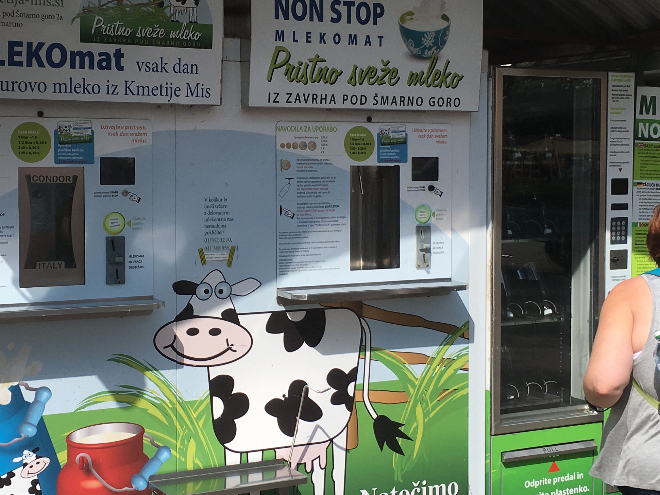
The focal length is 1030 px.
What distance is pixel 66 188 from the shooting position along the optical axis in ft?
12.8

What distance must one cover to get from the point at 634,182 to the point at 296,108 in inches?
77.0

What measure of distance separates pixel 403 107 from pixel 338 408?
1.34 m

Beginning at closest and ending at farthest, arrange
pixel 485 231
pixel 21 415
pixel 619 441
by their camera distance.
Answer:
pixel 619 441 → pixel 21 415 → pixel 485 231

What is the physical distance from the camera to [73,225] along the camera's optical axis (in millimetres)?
3926

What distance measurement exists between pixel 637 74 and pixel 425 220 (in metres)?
1.61

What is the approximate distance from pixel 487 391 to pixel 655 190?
4.73ft

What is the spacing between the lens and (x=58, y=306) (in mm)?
3825

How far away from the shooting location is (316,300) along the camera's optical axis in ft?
14.1

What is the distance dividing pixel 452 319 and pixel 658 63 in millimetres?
1891

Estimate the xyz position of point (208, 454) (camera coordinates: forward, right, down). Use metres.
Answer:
(4.25, -0.50, 0.85)

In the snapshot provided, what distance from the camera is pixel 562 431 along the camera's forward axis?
16.6 ft

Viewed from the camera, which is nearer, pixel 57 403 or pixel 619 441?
pixel 619 441

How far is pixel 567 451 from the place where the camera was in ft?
16.6

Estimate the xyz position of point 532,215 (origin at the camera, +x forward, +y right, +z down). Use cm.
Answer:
(523, 102, -16)

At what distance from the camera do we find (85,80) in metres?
3.85

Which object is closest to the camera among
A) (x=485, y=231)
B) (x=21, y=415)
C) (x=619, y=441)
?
(x=619, y=441)

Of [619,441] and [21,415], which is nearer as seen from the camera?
[619,441]

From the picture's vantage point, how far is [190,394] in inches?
165

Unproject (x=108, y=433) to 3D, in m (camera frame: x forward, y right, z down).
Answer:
(4.03, -0.86, 0.73)

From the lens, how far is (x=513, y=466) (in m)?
4.93

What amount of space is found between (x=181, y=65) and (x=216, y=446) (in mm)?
1561

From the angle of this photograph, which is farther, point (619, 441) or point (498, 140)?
point (498, 140)
